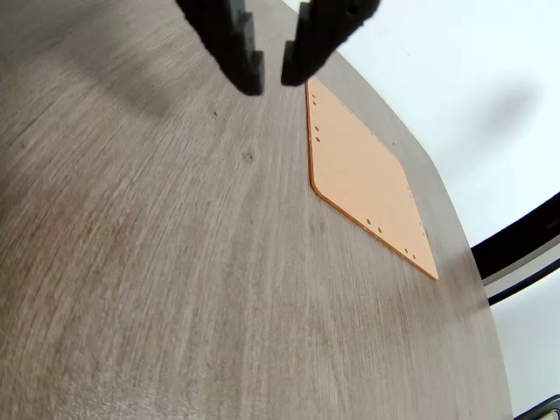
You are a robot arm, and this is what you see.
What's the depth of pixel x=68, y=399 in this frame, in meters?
~0.078 meters
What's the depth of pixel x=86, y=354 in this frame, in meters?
~0.086 meters
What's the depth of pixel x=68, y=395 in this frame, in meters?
~0.079 meters
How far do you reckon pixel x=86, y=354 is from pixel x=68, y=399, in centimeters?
~1.1 centimeters
